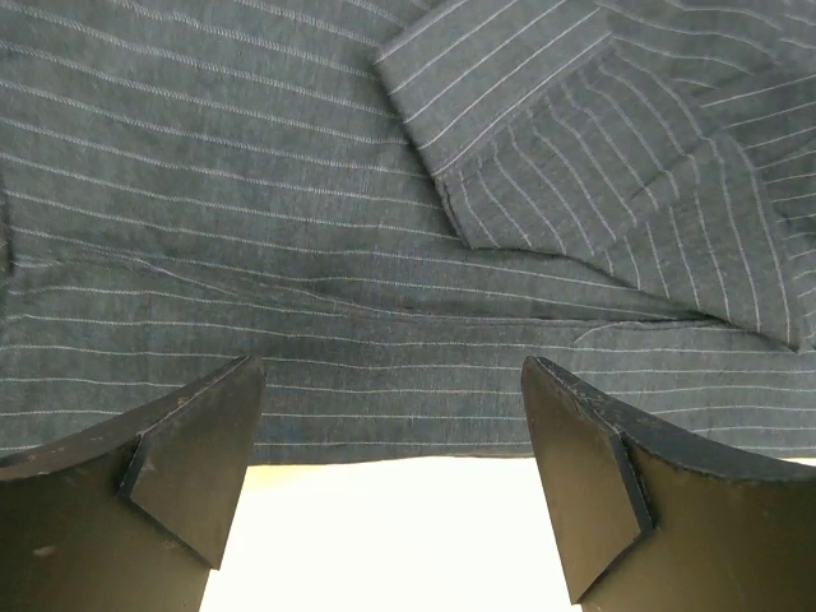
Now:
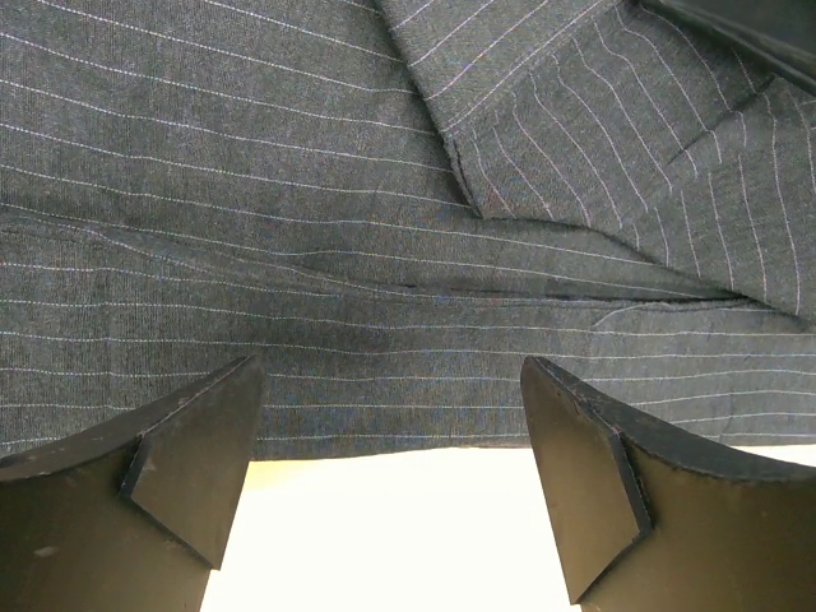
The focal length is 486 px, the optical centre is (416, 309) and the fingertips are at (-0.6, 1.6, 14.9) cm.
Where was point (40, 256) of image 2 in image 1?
[96, 281]
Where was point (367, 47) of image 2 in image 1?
[369, 108]
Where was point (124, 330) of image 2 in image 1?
[161, 346]
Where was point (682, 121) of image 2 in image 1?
[641, 163]
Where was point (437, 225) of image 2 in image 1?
[432, 254]
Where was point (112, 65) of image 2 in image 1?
[163, 126]
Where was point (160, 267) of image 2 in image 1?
[194, 290]
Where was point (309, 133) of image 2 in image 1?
[320, 178]
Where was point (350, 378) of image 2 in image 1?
[355, 390]
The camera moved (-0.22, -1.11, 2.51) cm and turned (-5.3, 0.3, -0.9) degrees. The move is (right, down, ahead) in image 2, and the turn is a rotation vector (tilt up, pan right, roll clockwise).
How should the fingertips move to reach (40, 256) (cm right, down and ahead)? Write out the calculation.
Same point in image 1: (96, 281)
Lens distortion: small
Without the rotation = (96, 281) rotated by (5.3, -0.3, 0.9) degrees = (90, 230)
Parallax in x = 90 - 40 = 50 px
Pixels from centre = 90 - 416 = -326 px
Depth = (focal length * move right - pixels from centre * move ahead) / parallax = (486 * (-0.22) - (-326) * 2.51) / 50 = (-106.92 - (-818.26)) / 50 = 711.34 / 50 = 14.2 cm
Right of the camera: about -11.6 cm
Down from the camera: about -1.6 cm
From the fingertips = (right, down, depth) - fingertips = (-11.6, -1.6, 14.2) - (-0.6, 1.6, 14.9) = (-11.0, -3.2, -0.7) cm
Would the fingertips close on that exact spot? no
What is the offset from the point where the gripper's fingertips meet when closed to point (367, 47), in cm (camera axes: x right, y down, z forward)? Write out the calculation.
Same point in image 1: (369, 108)
Lens distortion: small
Without the rotation = (369, 108) rotated by (5.3, -0.3, 0.9) degrees = (368, 52)
Parallax in y = 52 - 47 = 5 px, too small to triangulate
Estimated depth: about 15.2 cm
Right of the camera: about -1.6 cm
Down from the camera: about -8.4 cm
From the fingertips = (right, down, depth) - fingertips = (-1.6, -8.4, 15.2) - (-0.6, 1.6, 14.9) = (-1.0, -10.0, 0.3) cm
Would the fingertips close on that exact spot? no
